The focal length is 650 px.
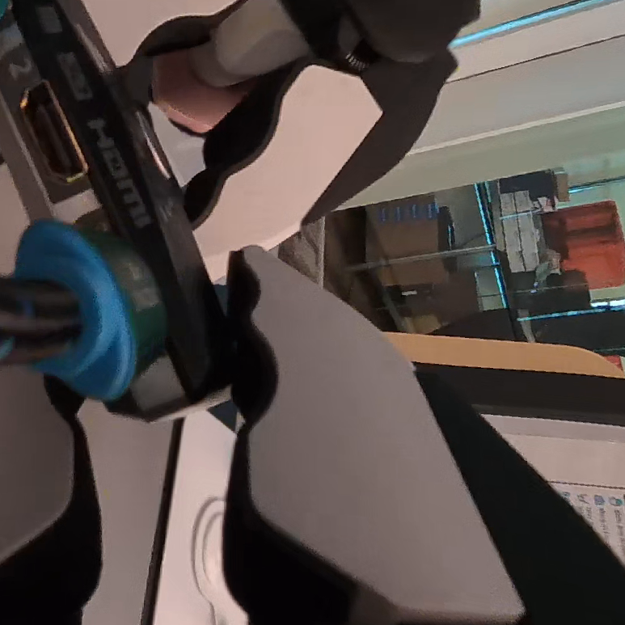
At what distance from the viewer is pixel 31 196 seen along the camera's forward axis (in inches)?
4.05

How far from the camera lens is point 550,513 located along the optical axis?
0.266 feet

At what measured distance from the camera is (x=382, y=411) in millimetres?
91

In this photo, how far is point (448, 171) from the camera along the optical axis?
12.386ft

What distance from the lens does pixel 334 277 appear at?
3.85 metres

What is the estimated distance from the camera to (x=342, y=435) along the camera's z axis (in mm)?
86

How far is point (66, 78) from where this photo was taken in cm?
9.5

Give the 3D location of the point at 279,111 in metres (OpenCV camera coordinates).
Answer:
(-0.010, -0.051, 0.163)

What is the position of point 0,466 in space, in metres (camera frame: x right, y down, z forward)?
(-0.038, 0.019, 0.073)

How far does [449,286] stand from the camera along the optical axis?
430.5 cm

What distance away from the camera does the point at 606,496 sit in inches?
19.99
